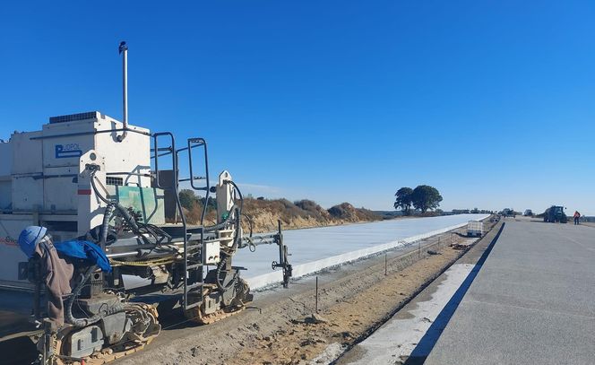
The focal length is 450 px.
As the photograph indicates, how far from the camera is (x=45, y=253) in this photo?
460 centimetres

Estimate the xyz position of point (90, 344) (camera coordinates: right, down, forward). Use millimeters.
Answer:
(-2294, 1801, 5039)

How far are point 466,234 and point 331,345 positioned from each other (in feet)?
101

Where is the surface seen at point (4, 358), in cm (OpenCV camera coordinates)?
(-344, 207, 534)

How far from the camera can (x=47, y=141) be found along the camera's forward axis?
21.5 feet

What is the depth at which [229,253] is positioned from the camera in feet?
25.0

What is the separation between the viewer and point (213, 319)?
24.1ft

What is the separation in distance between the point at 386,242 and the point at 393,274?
5213 millimetres

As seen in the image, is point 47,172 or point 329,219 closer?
point 47,172

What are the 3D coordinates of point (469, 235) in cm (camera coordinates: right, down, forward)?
(1322, 405, 3478)

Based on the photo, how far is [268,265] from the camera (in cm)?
1209

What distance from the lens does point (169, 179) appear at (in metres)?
7.38

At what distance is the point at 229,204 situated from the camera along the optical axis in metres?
8.15

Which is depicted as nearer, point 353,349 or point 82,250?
point 82,250

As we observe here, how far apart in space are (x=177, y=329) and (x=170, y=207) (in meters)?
1.96

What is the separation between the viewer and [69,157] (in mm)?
6336

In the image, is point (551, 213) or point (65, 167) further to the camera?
point (551, 213)

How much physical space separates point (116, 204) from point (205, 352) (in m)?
2.55

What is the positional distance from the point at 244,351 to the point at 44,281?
3.46 m

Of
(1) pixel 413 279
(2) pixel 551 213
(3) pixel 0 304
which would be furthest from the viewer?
(2) pixel 551 213

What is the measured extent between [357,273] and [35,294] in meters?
9.78

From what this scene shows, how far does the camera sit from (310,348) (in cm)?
729

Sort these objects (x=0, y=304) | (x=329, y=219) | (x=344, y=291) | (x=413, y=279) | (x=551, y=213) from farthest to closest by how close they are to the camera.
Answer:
(x=551, y=213) → (x=329, y=219) → (x=413, y=279) → (x=344, y=291) → (x=0, y=304)
